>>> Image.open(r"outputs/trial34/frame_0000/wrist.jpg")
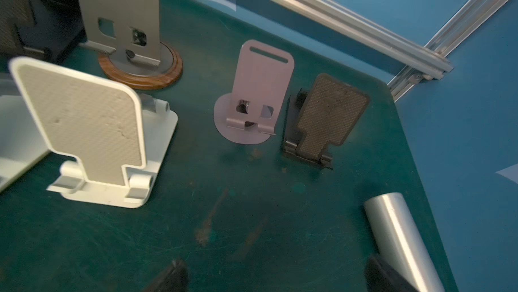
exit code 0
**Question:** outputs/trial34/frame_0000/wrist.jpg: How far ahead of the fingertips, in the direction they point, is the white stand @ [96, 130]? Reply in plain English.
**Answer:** 6.7 cm or so.

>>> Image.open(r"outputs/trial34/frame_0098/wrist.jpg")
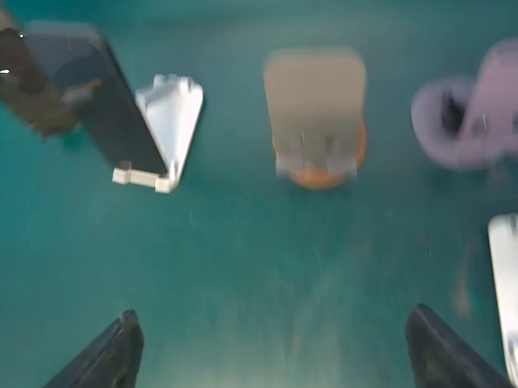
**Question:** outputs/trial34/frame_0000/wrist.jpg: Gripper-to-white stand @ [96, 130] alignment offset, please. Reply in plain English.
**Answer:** Needs 12.2 cm left and 4.2 cm up to point at the white stand @ [96, 130].

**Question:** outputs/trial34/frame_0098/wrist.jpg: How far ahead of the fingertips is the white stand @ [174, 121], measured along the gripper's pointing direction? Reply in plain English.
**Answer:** 25.0 cm more.

